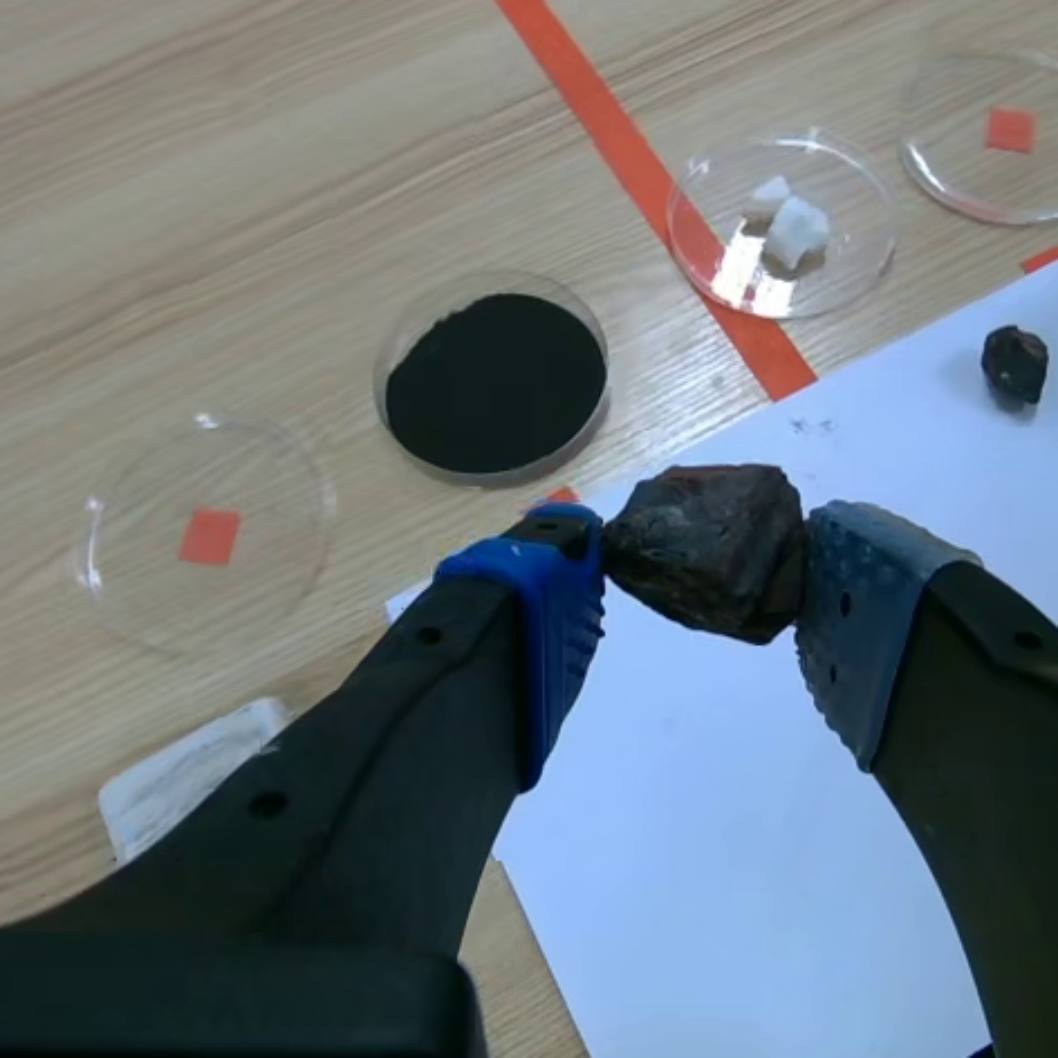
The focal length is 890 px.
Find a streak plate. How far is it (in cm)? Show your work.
Position in the image: (182, 774)
Endpoints: (107, 830), (275, 699)
Size in pixels = sqrt((275 - 107)**2 + (830 - 699)**2) = 213 px
Real size ~ 6.3 cm
Depth = focal length * real size / size in pixels = 890 * 6.3 / 213 = 26.3 cm
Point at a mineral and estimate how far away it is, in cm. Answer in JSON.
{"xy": [707, 545], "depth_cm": 13.5}
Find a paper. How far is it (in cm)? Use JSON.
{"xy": [687, 841], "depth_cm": 27.3}
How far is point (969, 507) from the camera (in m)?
0.31
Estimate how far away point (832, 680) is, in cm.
13.8
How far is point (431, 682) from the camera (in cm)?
9.3
